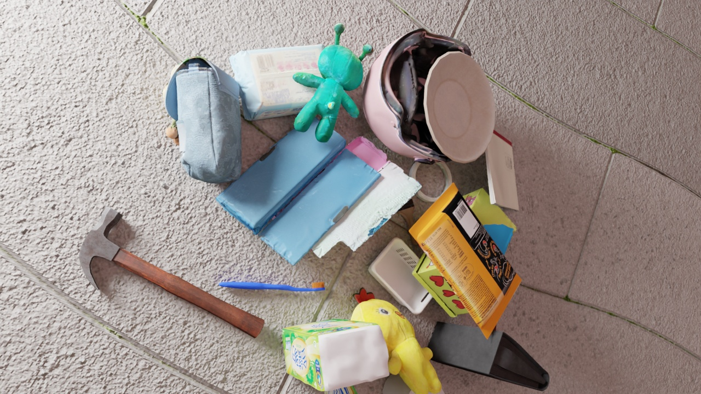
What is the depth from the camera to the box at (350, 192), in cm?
86.8
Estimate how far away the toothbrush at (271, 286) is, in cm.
84.4
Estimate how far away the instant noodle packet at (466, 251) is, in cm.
85.0
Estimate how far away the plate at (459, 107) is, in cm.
86.3
